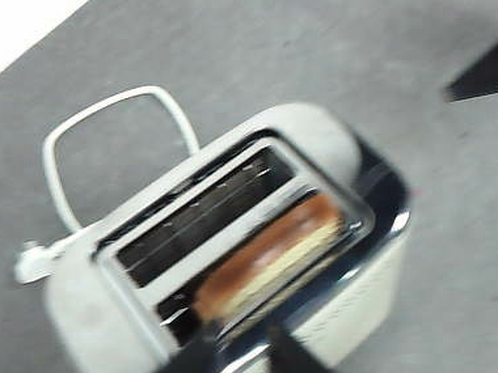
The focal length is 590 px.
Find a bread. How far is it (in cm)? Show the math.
Location: (307, 229)
Edges: (198, 314), (336, 206)
Size in pixels = sqrt((336 - 198)**2 + (314 - 206)**2) = 175 px
Real size ~ 11.4 cm
Depth = focal length * real size / size in pixels = 590 * 11.4 / 175 = 38.4 cm
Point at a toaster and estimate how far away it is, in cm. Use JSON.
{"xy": [278, 227], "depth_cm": 38.4}
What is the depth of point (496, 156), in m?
0.63
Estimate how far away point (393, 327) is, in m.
0.55
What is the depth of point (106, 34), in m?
0.80
